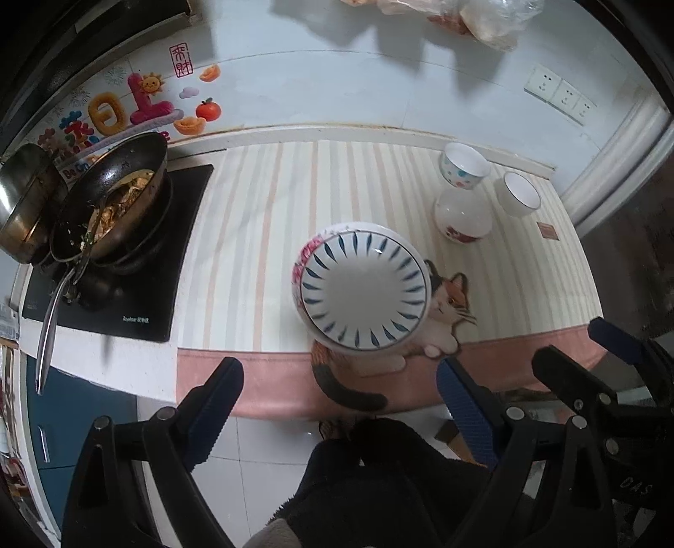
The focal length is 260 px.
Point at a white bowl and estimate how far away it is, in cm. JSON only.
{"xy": [361, 282], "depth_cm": 38.4}
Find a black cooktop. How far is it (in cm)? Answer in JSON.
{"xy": [120, 297], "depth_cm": 35.9}
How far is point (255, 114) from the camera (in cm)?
45.6
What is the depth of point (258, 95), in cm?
41.1
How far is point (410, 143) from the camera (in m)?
0.541
